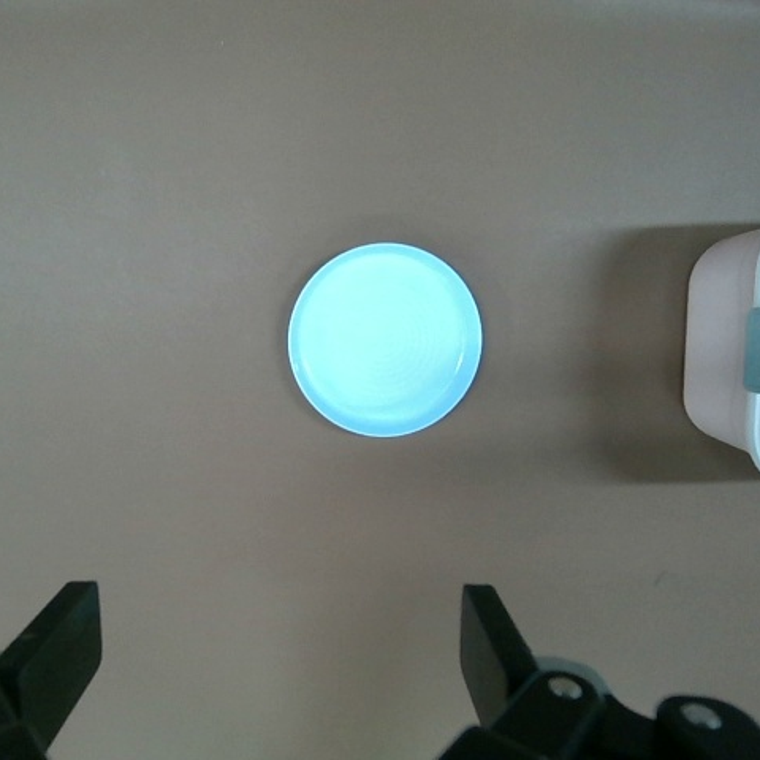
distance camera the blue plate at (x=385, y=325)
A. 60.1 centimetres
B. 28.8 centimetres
A
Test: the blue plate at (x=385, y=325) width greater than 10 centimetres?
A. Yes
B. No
A
